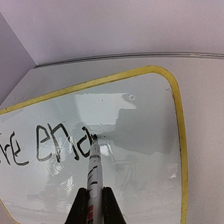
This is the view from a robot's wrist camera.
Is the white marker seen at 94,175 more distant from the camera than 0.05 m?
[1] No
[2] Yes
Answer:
[2] Yes
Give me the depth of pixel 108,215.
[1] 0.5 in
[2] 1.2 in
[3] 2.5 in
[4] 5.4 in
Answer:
[3] 2.5 in
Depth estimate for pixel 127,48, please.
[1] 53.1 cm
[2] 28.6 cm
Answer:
[1] 53.1 cm
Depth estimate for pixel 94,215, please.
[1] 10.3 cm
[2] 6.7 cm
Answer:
[2] 6.7 cm
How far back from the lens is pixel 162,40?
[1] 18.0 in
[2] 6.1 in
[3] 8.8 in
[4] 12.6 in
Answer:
[1] 18.0 in
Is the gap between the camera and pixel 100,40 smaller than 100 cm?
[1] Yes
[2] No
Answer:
[1] Yes
